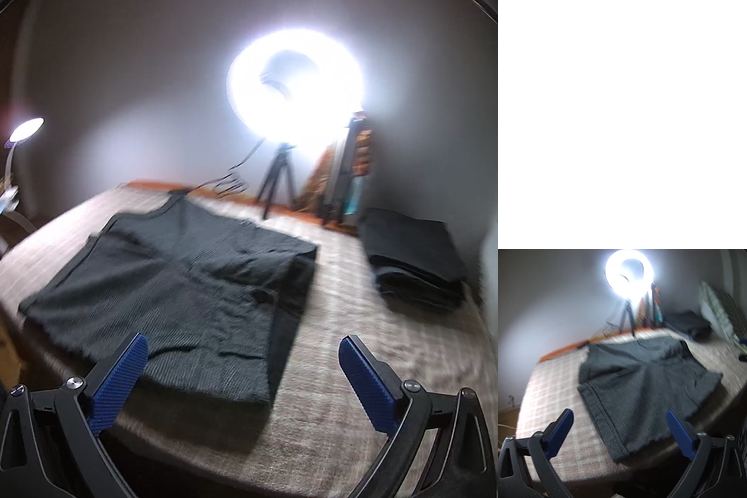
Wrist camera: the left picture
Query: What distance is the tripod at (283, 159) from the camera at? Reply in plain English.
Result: I'd say 54.3 centimetres.
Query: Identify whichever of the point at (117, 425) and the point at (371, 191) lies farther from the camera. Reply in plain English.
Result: The point at (371, 191) is further.
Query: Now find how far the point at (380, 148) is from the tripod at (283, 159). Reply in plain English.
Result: About 26.6 centimetres apart.
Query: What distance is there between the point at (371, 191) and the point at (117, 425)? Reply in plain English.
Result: Roughly 70.9 centimetres in a straight line.
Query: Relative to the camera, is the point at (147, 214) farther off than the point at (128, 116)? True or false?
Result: False
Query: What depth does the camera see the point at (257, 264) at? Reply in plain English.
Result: Estimated at 34.1 centimetres.
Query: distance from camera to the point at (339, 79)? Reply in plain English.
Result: About 39.7 centimetres.
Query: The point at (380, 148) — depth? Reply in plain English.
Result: Looks like 50.3 centimetres.
